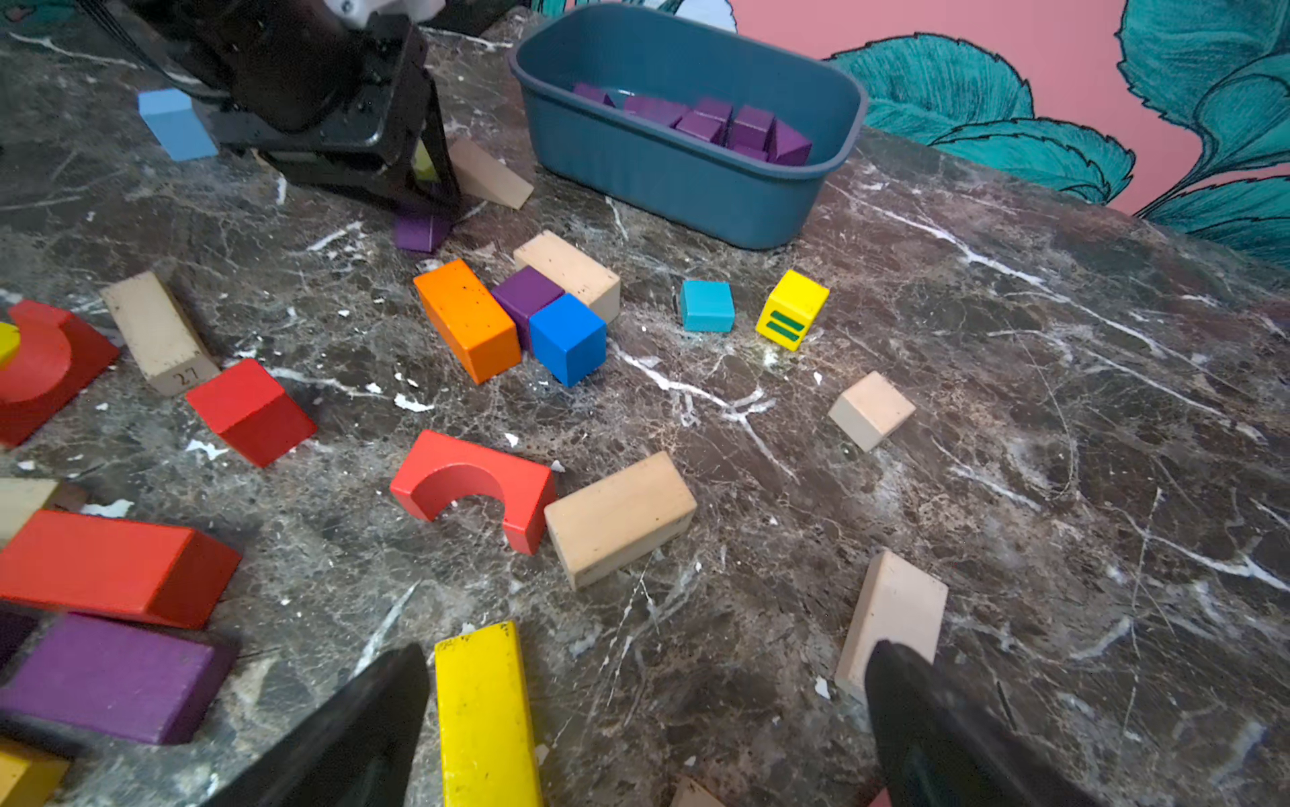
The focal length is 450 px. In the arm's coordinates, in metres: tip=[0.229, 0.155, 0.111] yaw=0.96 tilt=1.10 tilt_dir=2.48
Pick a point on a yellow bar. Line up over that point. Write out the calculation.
Yellow bar: at (482, 706)
Spot straight below the gripper: (614, 718)
Gap right in the picture: about -0.049 m
Gap up in the picture: about 0.001 m
Picture right, in the arm's axes = (cos(yaw), sin(yaw)) = (cos(0.96), sin(0.96)) = (0.574, 0.819)
Picture up, in the arm's axes = (-sin(yaw), cos(yaw)) = (-0.819, 0.574)
Move = gap right * picture right + gap up * picture up = -0.049 * (0.574, 0.819) + 0.001 * (-0.819, 0.574) = (-0.029, -0.040) m
Goal = tip + move = (0.229, 0.155) + (-0.029, -0.040) = (0.200, 0.115) m
Length of the move = sqrt((-0.029)^2 + (-0.040)^2) = 0.049 m
Lined up to begin with (within 0.02 m)? 0.049 >= 0.02, so no
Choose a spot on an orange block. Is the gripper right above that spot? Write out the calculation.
Orange block: at (467, 322)
Spot straight below the gripper: (614, 718)
Gap right in the picture: about -0.087 m
Gap up in the picture: about 0.160 m
Picture right, in the arm's axes = (cos(yaw), sin(yaw)) = (cos(0.96), sin(0.96)) = (0.574, 0.819)
Picture up, in the arm's axes = (-sin(yaw), cos(yaw)) = (-0.819, 0.574)
Move = gap right * picture right + gap up * picture up = -0.087 * (0.574, 0.819) + 0.160 * (-0.819, 0.574) = (-0.181, 0.021) m
Goal = tip + move = (0.229, 0.155) + (-0.181, 0.021) = (0.048, 0.176) m
Length of the move = sqrt((-0.181)^2 + 0.021^2) = 0.182 m
Lined up (within 0.02 m)? 0.182 >= 0.02, so no
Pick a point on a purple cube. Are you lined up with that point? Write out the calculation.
Purple cube: at (527, 293)
Spot straight below the gripper: (614, 718)
Gap right in the picture: about -0.059 m
Gap up in the picture: about 0.183 m
Picture right, in the arm's axes = (cos(yaw), sin(yaw)) = (cos(0.96), sin(0.96)) = (0.574, 0.819)
Picture up, in the arm's axes = (-sin(yaw), cos(yaw)) = (-0.819, 0.574)
Move = gap right * picture right + gap up * picture up = -0.059 * (0.574, 0.819) + 0.183 * (-0.819, 0.574) = (-0.184, 0.057) m
Goal = tip + move = (0.229, 0.155) + (-0.184, 0.057) = (0.045, 0.212) m
Length of the move = sqrt((-0.184)^2 + 0.057^2) = 0.193 m
Lined up (within 0.02 m)? 0.193 >= 0.02, so no
